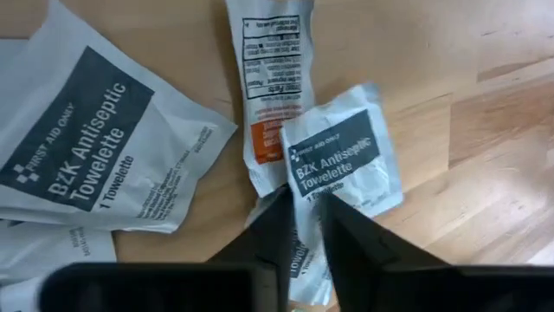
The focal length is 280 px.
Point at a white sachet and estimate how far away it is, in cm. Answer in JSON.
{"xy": [112, 144], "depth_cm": 7.3}
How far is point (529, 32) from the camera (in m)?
0.154
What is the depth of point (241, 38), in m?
0.082
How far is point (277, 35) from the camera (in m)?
0.087
